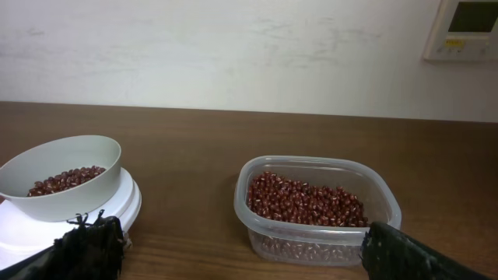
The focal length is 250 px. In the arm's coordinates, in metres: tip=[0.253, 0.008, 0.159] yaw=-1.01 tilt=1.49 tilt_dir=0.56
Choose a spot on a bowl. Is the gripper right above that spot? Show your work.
Bowl: at (71, 152)
Spot straight below the gripper: below the picture
Error right in the picture ≈ -0.232 m
Error up in the picture ≈ 0.210 m
Picture right, in the arm's axes = (cos(yaw), sin(yaw)) = (cos(-1.01), sin(-1.01)) = (0.532, -0.847)
Picture up, in the arm's axes = (-sin(yaw), cos(yaw)) = (0.847, 0.532)
Move = error right × picture right + error up × picture up = -0.232 × (0.532, -0.847) + 0.210 × (0.847, 0.532) = (0.054, 0.308) m
Goal = tip + move = (0.253, 0.008) + (0.054, 0.308) = (0.307, 0.316) m
Distance to move = √(0.054² + 0.308²) = 0.313 m
Lined up (within 0.02 m)? 0.313 ≥ 0.02, so no
